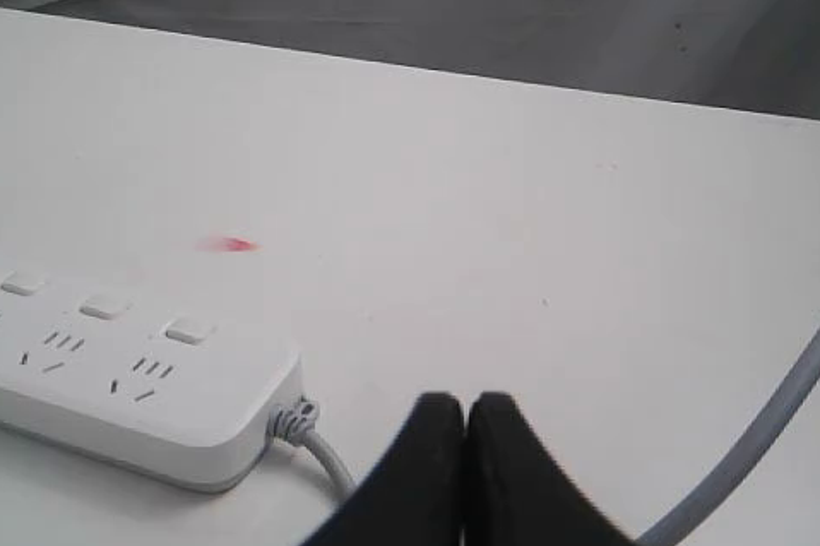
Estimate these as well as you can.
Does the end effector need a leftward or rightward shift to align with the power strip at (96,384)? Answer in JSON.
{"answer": "left"}

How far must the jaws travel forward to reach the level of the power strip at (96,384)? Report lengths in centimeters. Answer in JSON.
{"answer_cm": 19.4}

